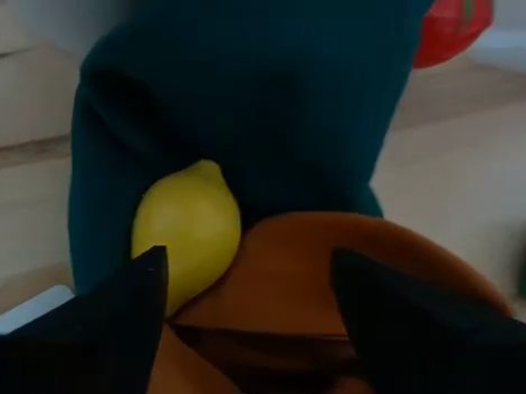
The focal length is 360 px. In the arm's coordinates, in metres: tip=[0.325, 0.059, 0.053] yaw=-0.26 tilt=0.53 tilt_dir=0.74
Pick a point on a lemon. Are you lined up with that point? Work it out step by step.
Lemon: at (187, 228)
Going straight down, the gripper lands at: (229, 263)
Gap right in the picture ~ -0.017 m
Gap up in the picture ~ 0.012 m
Picture right, in the arm's axes = (cos(yaw), sin(yaw)) = (cos(-0.26), sin(-0.26)) = (0.966, -0.257)
Picture up, in the arm's axes = (-sin(yaw), cos(yaw)) = (0.257, 0.966)
Move = gap right * picture right + gap up * picture up = -0.017 * (0.966, -0.257) + 0.012 * (0.257, 0.966) = (-0.013, 0.016) m
Goal = tip + move = (0.325, 0.059) + (-0.013, 0.016) = (0.312, 0.075) m
Distance to move = sqrt((-0.013)**2 + 0.016**2) = 0.021 m
Lined up (within 0.02 m)? 0.021 >= 0.02, so no
